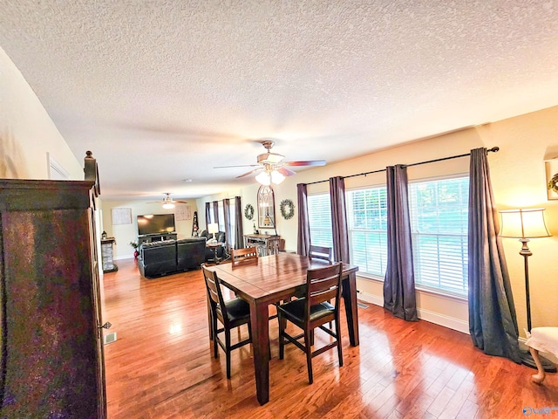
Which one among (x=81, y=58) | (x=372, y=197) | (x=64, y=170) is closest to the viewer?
(x=81, y=58)

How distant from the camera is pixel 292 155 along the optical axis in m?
3.55

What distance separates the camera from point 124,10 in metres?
0.92

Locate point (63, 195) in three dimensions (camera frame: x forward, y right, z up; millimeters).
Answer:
(812, -738, 49)

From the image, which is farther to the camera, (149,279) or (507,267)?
(149,279)

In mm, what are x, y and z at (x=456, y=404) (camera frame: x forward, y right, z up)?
(1817, 1356, -1490)

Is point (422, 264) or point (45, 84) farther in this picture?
point (422, 264)

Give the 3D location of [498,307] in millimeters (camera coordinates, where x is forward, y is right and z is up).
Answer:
(2408, 2221, -994)

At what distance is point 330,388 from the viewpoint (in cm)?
202

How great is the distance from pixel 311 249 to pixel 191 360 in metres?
1.91

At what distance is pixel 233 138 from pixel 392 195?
2262 millimetres

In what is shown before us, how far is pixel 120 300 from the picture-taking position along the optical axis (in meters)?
4.44

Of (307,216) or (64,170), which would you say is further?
(307,216)

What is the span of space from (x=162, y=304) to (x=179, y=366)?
6.60 ft

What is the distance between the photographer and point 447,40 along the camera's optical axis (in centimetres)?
119

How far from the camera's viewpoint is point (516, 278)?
2.43 meters

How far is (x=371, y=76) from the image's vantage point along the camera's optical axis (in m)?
1.49

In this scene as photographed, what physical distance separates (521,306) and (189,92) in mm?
3607

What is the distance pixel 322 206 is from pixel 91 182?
4.10 m

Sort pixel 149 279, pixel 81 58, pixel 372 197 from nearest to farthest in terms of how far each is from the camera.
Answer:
pixel 81 58 < pixel 372 197 < pixel 149 279

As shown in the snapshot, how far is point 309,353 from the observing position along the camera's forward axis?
2.09m

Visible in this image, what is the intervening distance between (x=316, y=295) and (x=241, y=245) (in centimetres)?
552

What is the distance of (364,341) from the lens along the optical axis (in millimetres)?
2707
